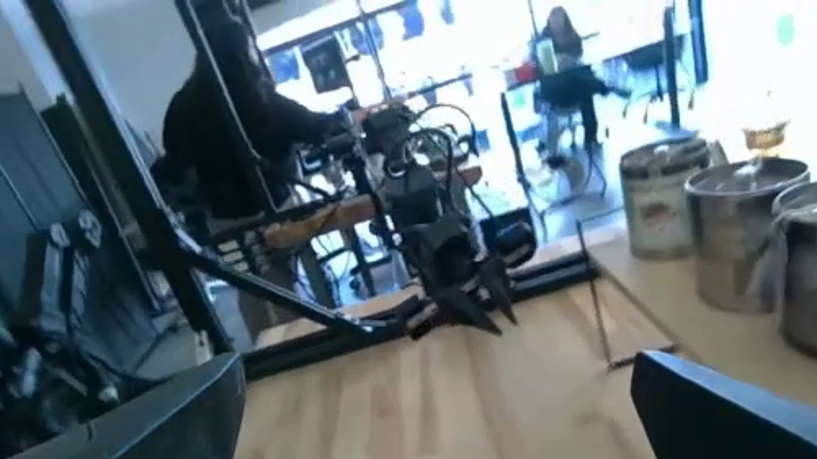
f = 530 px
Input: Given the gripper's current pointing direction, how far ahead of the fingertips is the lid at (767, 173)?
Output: 26.7 cm more.
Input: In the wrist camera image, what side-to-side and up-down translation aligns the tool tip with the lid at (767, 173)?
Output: Translate 23.6 cm right and 0.6 cm up.
